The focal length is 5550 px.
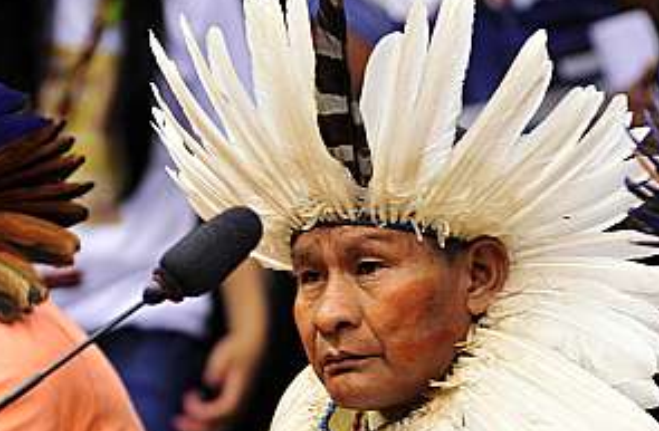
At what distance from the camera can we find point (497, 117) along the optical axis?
22.6ft

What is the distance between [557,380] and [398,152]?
348mm

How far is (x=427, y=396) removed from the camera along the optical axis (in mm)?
7106

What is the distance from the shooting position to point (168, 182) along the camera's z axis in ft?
37.2

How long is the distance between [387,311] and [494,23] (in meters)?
4.03

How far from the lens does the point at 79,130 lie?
11204mm

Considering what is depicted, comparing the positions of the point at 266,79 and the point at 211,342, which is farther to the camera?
the point at 211,342

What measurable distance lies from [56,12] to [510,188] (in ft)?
14.4

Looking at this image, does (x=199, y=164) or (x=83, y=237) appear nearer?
(x=199, y=164)

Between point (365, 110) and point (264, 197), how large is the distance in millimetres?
289

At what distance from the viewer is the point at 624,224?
740cm

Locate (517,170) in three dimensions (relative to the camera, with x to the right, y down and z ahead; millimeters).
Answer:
(236, -56, 6980)

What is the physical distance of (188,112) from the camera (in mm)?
7290

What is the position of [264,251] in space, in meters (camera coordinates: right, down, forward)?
(-0.09, 0.05, 7.42)

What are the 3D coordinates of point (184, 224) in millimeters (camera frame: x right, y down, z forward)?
(-295, 18, 11293)

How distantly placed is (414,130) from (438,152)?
0.05 m

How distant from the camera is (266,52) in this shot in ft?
23.1

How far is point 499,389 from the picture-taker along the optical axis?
6941 millimetres

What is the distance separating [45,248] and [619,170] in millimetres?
1599

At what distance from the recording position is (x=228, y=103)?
23.6 feet

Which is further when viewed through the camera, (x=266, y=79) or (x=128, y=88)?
(x=128, y=88)
